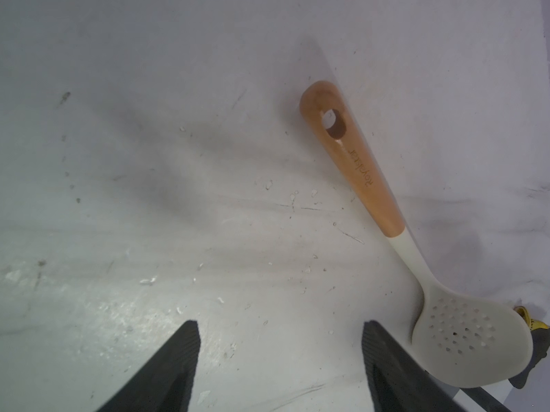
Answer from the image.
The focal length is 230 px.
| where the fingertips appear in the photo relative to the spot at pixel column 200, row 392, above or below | above |
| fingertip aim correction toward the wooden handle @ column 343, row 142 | 1 inch to the right / 2 inches up |
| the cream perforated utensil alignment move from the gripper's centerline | 8 inches to the right / 6 inches down |
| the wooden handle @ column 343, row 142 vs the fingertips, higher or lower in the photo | higher |
